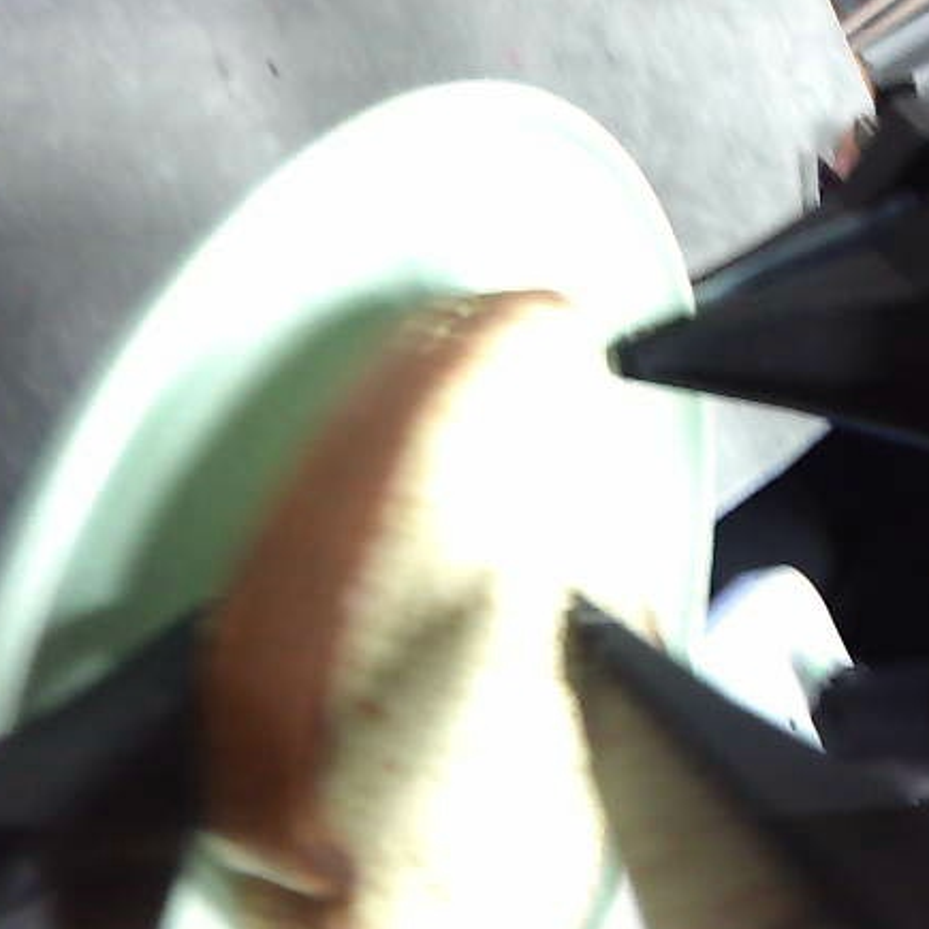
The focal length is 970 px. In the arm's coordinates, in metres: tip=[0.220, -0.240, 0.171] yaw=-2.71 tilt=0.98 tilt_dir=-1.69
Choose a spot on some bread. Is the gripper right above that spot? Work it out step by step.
Bread: at (398, 769)
Going straight down, the gripper lands at: (397, 619)
Error right in the picture ≈ -0.008 m
Error up in the picture ≈ -0.020 m
Picture right, in the arm's axes = (cos(yaw), sin(yaw)) = (cos(-2.71), sin(-2.71)) = (-0.908, -0.418)
Picture up, in the arm's axes = (-sin(yaw), cos(yaw)) = (0.418, -0.908)
Move = error right * picture right + error up * picture up = -0.008 * (-0.908, -0.418) + (-0.020) * (0.418, -0.908) = (-0.001, 0.022) m
New position = tip + move = (0.220, -0.240) + (-0.001, 0.022) = (0.219, -0.218) m
Length of the move = sqrt((-0.001)^2 + 0.022^2) = 0.022 m
Lined up (within 0.02 m)? 0.022 >= 0.02, so no
